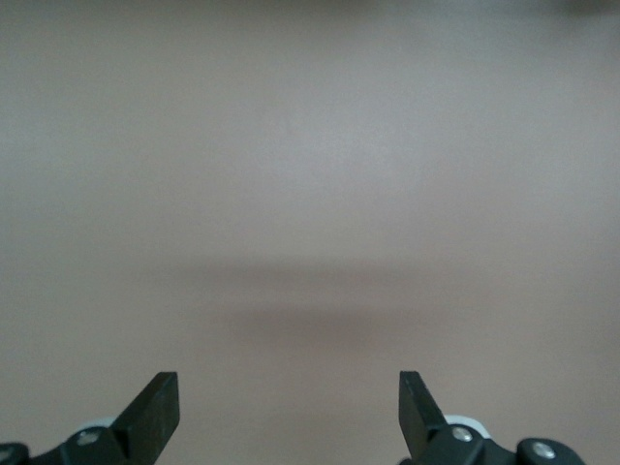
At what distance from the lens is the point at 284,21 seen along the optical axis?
0.520 meters

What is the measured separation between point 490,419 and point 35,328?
0.715 m

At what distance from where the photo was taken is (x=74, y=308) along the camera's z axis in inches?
22.43

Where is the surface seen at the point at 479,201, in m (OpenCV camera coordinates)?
(0.239, -0.050, 0.539)

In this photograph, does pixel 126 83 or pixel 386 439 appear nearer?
pixel 126 83

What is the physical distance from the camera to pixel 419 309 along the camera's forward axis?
1.827 ft

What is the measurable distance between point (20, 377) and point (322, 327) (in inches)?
18.83

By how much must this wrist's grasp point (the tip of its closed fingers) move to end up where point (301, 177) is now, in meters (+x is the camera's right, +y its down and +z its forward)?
(-0.006, -0.147, 0.377)

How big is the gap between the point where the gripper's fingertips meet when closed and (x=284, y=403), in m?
0.457

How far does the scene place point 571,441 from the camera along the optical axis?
572 millimetres

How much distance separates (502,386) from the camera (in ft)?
1.855

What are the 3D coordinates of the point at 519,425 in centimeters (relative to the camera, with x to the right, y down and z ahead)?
(31.7, 29.0, 57.1)

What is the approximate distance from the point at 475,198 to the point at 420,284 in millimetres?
147

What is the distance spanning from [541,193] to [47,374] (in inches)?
31.24

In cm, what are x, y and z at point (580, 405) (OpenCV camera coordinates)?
(40.7, 25.6, 56.6)

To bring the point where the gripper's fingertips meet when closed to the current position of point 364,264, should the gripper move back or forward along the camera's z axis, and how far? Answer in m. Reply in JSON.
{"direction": "forward", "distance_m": 0.388}

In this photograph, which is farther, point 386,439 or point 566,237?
point 386,439

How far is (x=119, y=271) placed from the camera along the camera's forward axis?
0.562 metres

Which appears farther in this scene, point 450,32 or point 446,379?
point 446,379

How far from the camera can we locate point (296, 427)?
580 millimetres

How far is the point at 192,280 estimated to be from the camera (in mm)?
561

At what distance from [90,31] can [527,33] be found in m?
0.612

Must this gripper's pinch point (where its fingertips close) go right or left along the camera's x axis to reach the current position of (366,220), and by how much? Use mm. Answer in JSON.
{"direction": "right", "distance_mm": 88}

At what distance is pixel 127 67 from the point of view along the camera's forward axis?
1.742 ft

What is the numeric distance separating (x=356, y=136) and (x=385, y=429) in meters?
0.446
